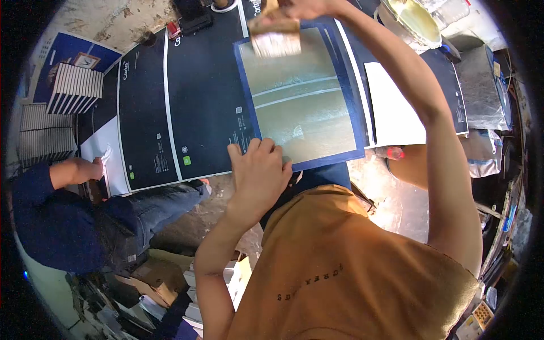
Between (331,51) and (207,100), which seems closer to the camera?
(331,51)

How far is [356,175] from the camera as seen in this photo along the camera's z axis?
1229mm

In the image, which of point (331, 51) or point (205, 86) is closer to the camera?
point (331, 51)

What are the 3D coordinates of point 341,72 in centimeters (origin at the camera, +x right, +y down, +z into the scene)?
(14.6, -20.5, 30.4)

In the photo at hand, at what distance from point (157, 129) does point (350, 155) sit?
0.57 metres

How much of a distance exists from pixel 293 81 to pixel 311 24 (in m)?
0.16

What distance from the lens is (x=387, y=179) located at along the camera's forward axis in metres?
1.22

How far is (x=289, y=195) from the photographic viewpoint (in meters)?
0.51

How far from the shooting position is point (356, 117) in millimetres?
316

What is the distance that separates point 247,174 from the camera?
25.0cm

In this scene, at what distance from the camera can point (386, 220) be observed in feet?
4.33

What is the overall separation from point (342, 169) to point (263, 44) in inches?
16.19

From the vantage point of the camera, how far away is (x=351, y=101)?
0.31 meters

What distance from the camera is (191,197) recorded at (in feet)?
3.25

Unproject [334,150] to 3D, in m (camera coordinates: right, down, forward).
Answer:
(0.122, -0.037, 0.323)

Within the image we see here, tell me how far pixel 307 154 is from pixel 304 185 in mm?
194

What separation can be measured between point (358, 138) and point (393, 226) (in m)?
1.58

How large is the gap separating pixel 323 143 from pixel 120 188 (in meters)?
0.79

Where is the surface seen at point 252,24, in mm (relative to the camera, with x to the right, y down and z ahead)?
(-36, -263, 231)

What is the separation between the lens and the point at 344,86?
30.7cm
